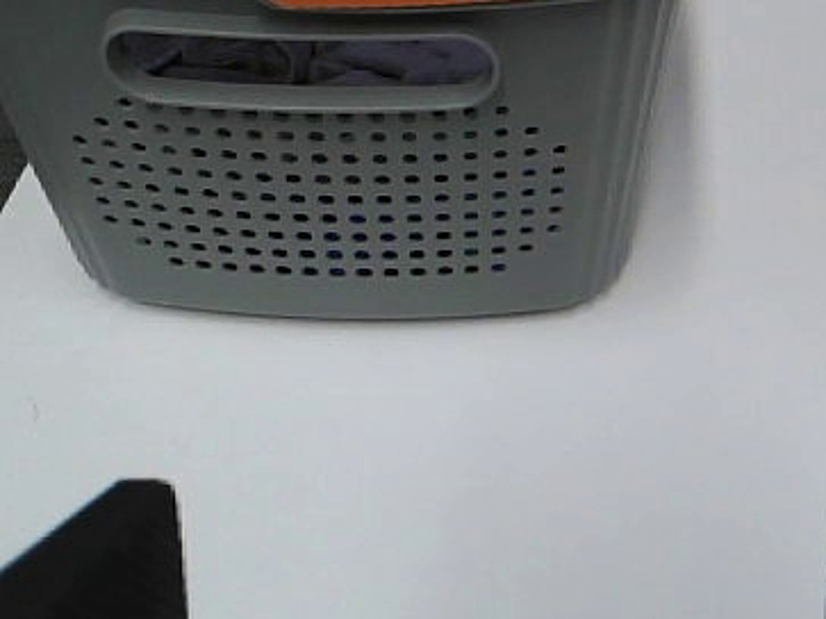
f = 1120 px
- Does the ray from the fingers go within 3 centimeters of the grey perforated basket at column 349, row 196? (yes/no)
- No
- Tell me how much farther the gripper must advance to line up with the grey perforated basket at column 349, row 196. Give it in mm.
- The grey perforated basket at column 349, row 196 is 275 millimeters ahead.
